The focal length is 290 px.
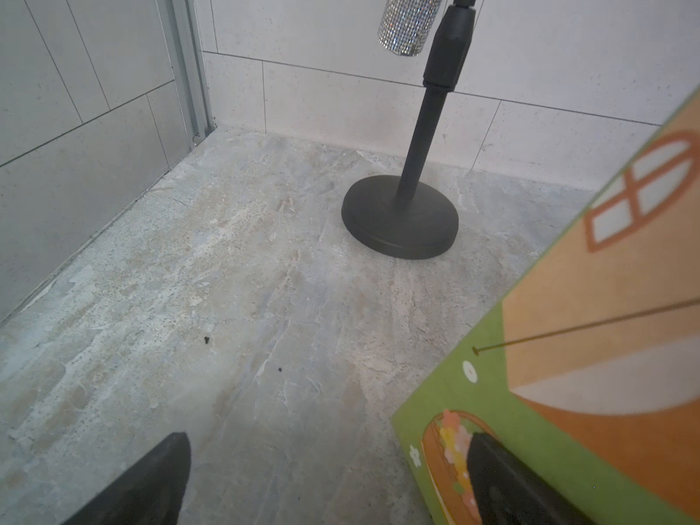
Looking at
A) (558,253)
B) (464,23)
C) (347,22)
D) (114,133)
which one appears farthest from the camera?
(347,22)

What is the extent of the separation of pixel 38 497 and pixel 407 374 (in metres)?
0.19

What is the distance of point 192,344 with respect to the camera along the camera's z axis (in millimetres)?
177

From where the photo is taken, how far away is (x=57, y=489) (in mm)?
120

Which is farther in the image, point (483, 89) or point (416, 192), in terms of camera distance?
point (483, 89)

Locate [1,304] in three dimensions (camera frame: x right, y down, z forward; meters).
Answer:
(-0.266, 0.030, 0.205)

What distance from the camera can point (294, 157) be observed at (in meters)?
0.36

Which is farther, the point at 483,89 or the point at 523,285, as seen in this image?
the point at 483,89

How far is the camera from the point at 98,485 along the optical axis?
124 millimetres

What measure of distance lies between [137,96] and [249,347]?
293mm

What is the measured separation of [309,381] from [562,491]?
0.424ft

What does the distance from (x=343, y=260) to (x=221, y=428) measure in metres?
0.14

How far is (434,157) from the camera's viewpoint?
1.379ft

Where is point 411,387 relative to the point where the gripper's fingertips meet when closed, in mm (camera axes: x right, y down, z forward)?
(43, 18, 85)

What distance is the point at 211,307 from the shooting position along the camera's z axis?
19.8cm

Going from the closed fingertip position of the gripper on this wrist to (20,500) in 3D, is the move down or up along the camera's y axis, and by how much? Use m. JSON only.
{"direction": "down", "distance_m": 0.044}

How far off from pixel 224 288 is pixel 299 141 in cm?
24.3

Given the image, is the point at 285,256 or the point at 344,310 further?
the point at 285,256

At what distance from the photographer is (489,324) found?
0.09m

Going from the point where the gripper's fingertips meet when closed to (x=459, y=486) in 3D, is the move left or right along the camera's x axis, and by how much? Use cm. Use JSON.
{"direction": "right", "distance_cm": 4.4}

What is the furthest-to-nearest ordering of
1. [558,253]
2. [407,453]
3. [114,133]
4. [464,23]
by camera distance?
[114,133] → [464,23] → [407,453] → [558,253]

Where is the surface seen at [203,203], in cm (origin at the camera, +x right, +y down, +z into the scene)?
(-14.2, -5.3, 27.7)

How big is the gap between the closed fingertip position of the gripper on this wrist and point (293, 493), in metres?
0.07

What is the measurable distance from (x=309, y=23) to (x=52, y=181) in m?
0.30

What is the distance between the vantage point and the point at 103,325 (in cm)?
17.7

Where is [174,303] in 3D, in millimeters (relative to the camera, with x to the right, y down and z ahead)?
(-122, 27, 196)

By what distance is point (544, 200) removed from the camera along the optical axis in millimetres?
357
